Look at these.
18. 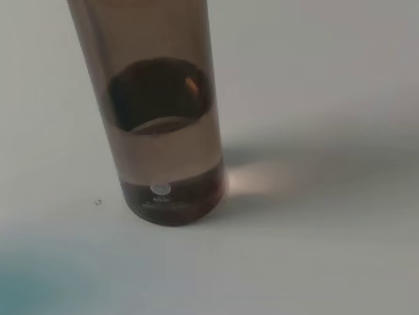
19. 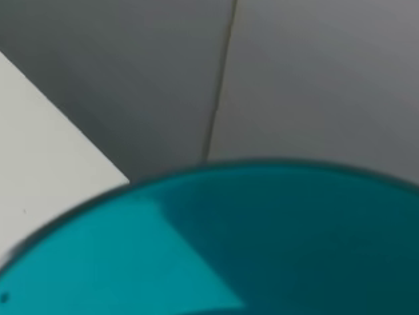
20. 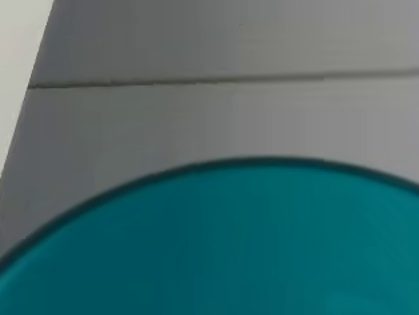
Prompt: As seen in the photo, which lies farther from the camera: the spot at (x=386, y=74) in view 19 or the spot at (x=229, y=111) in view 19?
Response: The spot at (x=229, y=111) in view 19 sits farther back.

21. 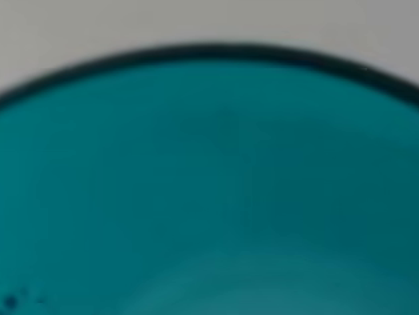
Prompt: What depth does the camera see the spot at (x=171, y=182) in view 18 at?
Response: Looks like 38.3 centimeters.

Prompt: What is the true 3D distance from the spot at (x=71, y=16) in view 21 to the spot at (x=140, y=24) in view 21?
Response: It's about 1.9 centimeters.

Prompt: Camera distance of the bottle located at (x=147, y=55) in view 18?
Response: Close to 32.5 centimeters.

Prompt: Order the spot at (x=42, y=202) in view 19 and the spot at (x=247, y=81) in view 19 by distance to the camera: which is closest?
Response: The spot at (x=42, y=202) in view 19 is nearer the lens.

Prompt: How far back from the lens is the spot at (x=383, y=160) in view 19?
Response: 38.0 centimeters.

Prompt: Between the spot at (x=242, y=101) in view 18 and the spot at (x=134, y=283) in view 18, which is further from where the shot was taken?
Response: The spot at (x=242, y=101) in view 18 is further.

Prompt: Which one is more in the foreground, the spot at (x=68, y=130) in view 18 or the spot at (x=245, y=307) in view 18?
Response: The closer one is the spot at (x=245, y=307) in view 18.

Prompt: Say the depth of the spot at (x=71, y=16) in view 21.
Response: Around 22.0 centimeters.

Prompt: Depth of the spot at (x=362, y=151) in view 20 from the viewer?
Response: 38.5 centimeters or so.

